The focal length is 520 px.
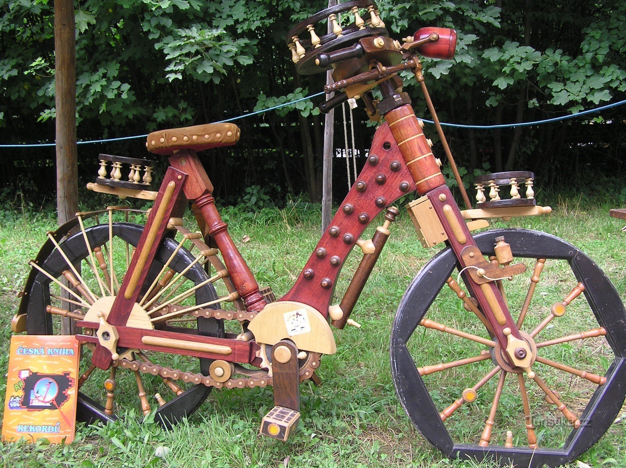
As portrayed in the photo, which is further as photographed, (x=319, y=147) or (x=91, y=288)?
(x=319, y=147)

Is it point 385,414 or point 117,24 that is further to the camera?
point 117,24

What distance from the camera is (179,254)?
2.27 m

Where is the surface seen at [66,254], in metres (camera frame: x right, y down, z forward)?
(-1.13, 0.10, 2.39)

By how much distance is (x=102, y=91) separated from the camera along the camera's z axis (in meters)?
5.00

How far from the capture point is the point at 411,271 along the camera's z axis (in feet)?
13.2

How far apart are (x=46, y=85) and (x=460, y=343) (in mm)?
4861

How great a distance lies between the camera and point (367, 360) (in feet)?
9.19

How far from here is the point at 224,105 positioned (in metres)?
6.37

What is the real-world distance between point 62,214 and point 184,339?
3.67ft

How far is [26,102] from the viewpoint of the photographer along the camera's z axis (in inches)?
227

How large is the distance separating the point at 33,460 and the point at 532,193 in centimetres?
217

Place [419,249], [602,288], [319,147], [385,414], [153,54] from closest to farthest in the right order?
[602,288] → [385,414] → [419,249] → [153,54] → [319,147]

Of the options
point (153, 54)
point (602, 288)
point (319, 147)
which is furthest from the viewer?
point (319, 147)

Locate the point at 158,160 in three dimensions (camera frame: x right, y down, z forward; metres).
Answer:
(-2.02, -0.96, 6.76)

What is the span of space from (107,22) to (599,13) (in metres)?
5.07

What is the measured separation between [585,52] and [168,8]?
3.89m

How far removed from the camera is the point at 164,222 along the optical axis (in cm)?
222

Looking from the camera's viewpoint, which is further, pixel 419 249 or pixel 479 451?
pixel 419 249

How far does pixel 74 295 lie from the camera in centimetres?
234

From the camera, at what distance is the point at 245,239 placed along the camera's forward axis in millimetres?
4892

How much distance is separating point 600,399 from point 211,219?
5.55 feet

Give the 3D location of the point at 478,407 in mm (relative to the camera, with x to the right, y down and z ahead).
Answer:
(769, 804, 2396)
